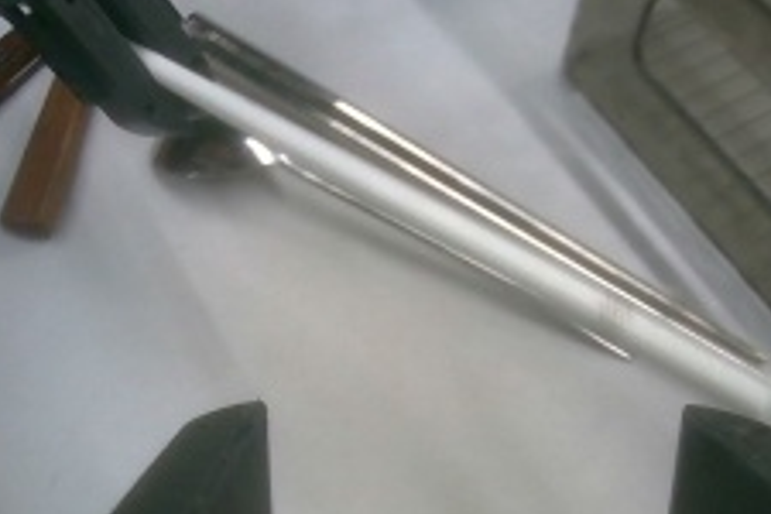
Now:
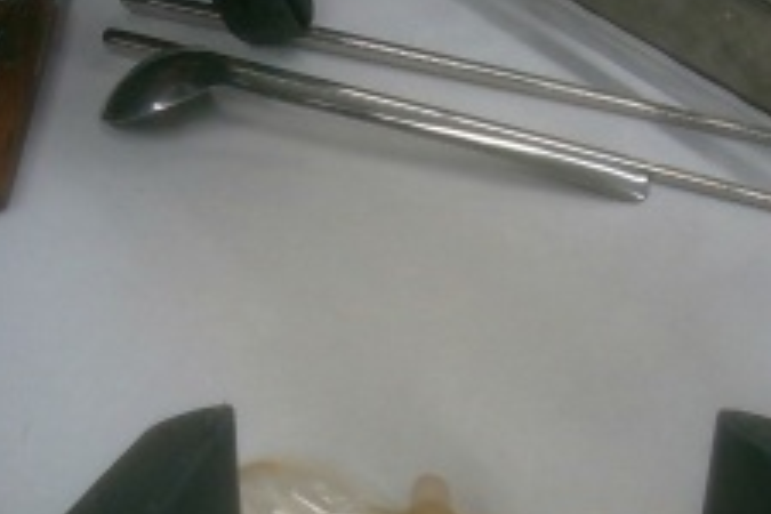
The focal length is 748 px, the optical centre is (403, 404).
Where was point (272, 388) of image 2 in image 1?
[280, 482]
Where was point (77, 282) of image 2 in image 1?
[113, 336]
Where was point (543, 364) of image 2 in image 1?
[517, 506]
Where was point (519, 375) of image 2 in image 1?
[495, 512]
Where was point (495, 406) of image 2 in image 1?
out of view
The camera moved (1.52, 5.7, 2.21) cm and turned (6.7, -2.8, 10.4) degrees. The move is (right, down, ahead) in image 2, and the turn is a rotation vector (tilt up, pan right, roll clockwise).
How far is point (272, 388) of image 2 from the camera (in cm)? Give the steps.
Same point in image 1: (280, 482)
Lens distortion: small
Without the rotation = (280, 482) rotated by (-6.7, 2.8, -10.4) degrees = (339, 589)
Parallax in y = 589 - 388 = 201 px
Pixels from centre = 589 - 404 = 185 px
Depth = (focal length * move down - pixels from centre * move ahead) / parallax = (748 * 5.7 - 185 * 2.21) / 201 = (4263.6 - 408.85) / 201 = 3854.75 / 201 = 19.2 cm
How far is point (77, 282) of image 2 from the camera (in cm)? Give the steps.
Same point in image 1: (113, 336)
Lens distortion: small
Without the rotation = (113, 336) rotated by (-6.7, 2.8, -10.4) degrees = (155, 473)
Parallax in y = 473 - 282 = 191 px
Pixels from centre = 473 - 404 = 69 px
Depth = (focal length * move down - pixels from centre * move ahead) / parallax = (748 * 5.7 - 69 * 2.21) / 191 = (4263.6 - 152.49) / 191 = 4111.11 / 191 = 21.5 cm
